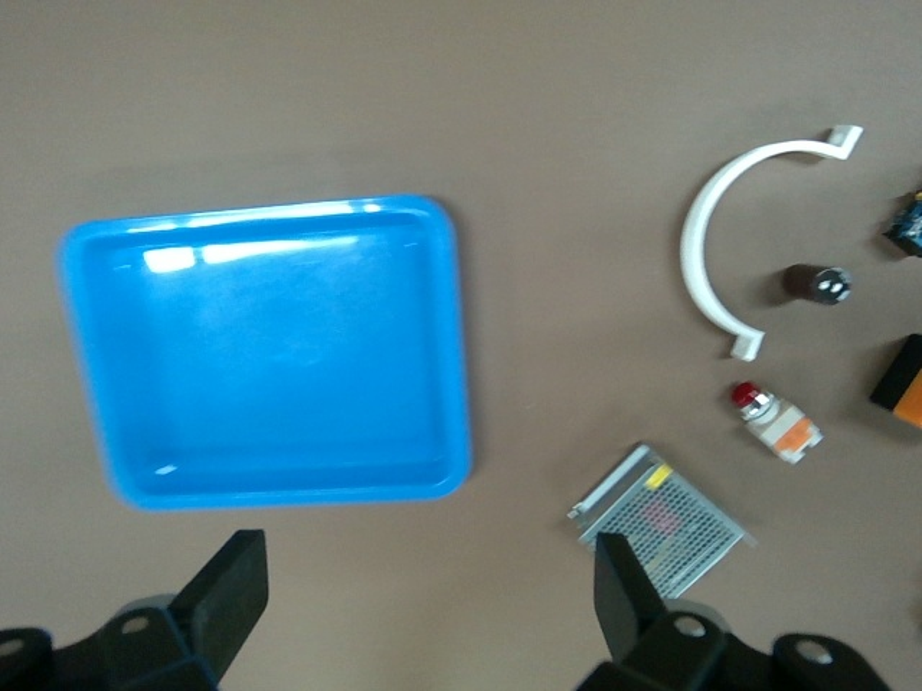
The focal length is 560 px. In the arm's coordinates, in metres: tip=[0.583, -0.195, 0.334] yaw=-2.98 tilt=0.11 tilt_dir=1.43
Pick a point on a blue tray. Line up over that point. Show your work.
Blue tray: pixel (270, 351)
Where the gripper would land: (466, 347)
Offset right in the picture ≈ -0.178 m
Offset up in the picture ≈ -0.001 m
Picture right, in the arm's axes = (cos(yaw), sin(yaw)) = (cos(-2.98), sin(-2.98)) = (-0.987, -0.161)
Picture up, in the arm's axes = (-sin(yaw), cos(yaw)) = (0.161, -0.987)
Move = offset right * picture right + offset up * picture up = -0.178 * (-0.987, -0.161) + (-0.001) * (0.161, -0.987) = (0.176, 0.030) m
New position = tip + move = (0.583, -0.195) + (0.176, 0.030) = (0.759, -0.165) m
Distance to move = sqrt(0.176^2 + 0.030^2) = 0.179 m
Lined up before the move (within 0.02 m)? 0.179 >= 0.02, so no
